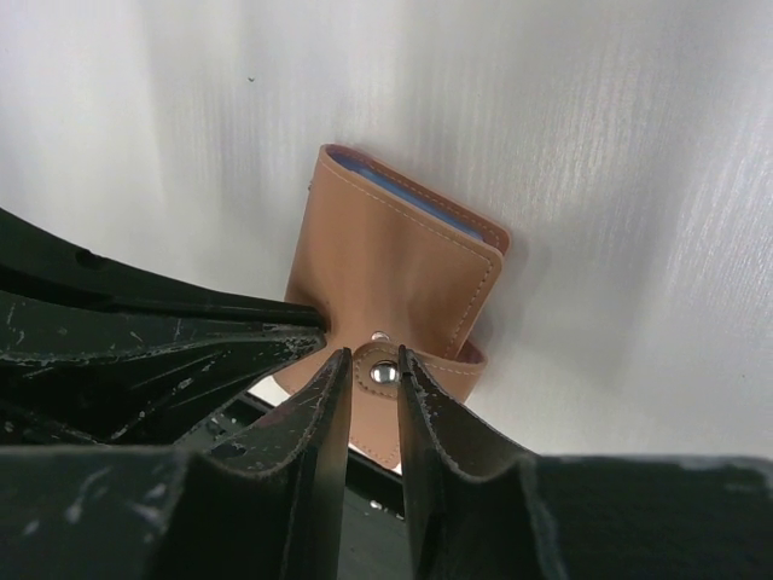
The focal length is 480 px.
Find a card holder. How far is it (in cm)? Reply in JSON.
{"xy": [399, 265], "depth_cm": 15.3}
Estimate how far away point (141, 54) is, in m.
0.228
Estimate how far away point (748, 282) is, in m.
0.116
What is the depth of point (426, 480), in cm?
7.3
